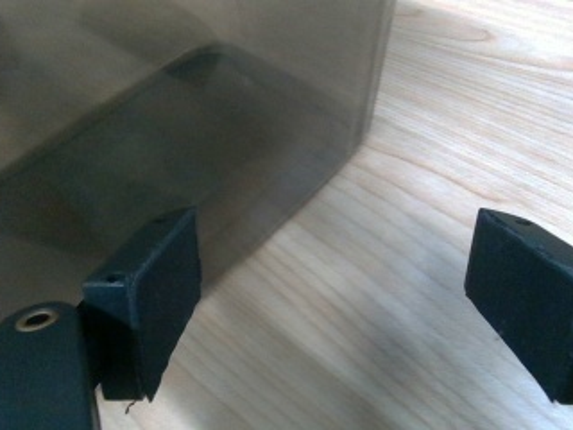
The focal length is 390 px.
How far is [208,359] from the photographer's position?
0.128m

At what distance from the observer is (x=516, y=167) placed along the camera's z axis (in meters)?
0.153

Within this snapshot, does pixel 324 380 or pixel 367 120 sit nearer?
pixel 324 380

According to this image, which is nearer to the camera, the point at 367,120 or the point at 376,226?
the point at 376,226

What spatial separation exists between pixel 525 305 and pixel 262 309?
8.2cm

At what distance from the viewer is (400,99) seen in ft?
0.597

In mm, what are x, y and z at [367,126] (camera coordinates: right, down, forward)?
(36, -39, 171)

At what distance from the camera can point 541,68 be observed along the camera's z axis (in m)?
0.181

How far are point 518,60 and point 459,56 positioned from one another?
0.090ft

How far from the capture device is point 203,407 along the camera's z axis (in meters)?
0.120

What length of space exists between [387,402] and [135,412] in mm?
78

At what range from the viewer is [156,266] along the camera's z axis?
0.075 metres

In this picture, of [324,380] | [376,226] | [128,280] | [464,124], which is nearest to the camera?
[128,280]

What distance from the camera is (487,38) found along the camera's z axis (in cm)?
19.9

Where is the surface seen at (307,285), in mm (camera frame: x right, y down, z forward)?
(7, 25, 138)

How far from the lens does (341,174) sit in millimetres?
163

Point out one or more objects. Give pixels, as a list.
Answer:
- storage box (140, 135)
